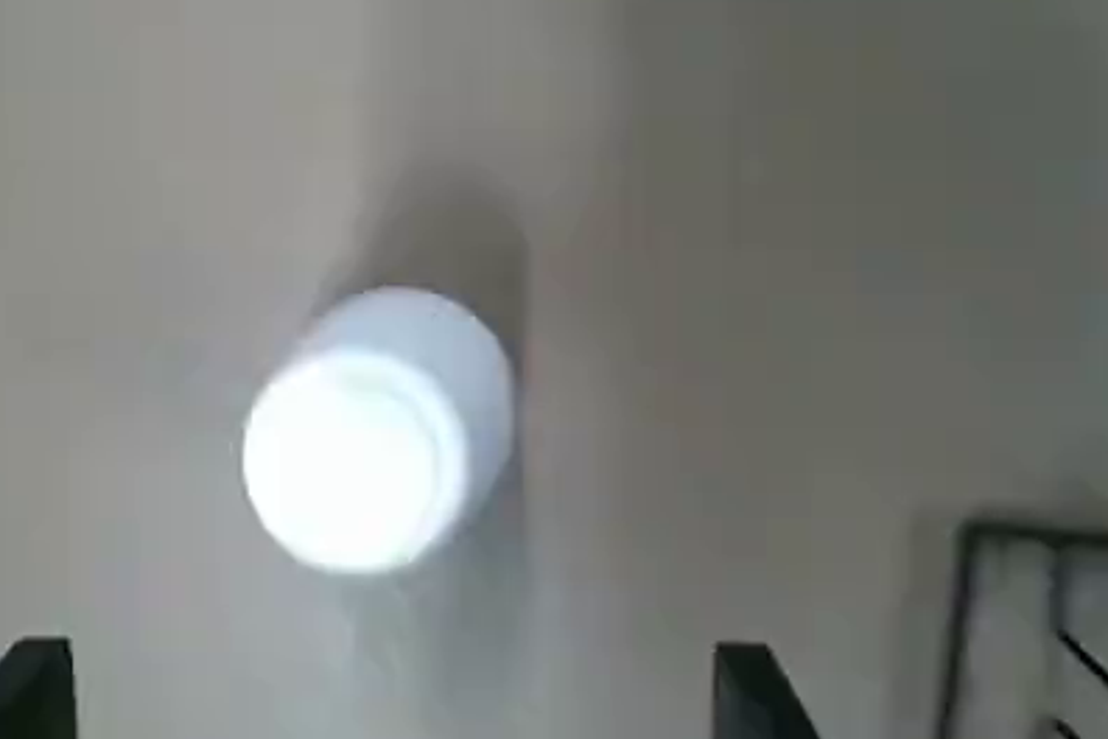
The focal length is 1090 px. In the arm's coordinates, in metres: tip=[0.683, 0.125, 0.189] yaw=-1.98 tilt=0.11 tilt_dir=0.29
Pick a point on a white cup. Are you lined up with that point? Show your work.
White cup: pixel (376, 424)
Going straight down, the gripper lands at: (463, 501)
Error right in the picture ~ -0.020 m
Error up in the picture ~ 0.019 m
Picture right, in the arm's axes = (cos(yaw), sin(yaw)) = (cos(-1.98), sin(-1.98)) = (-0.398, -0.917)
Picture up, in the arm's axes = (-sin(yaw), cos(yaw)) = (0.917, -0.398)
Move = error right * picture right + error up * picture up = -0.020 * (-0.398, -0.917) + 0.019 * (0.917, -0.398) = (0.025, 0.011) m
Goal = tip + move = (0.683, 0.125) + (0.025, 0.011) = (0.708, 0.136) m
Length of the move = sqrt(0.025**2 + 0.011**2) = 0.027 m
Lined up (within 0.02 m)? 0.027 >= 0.02, so no
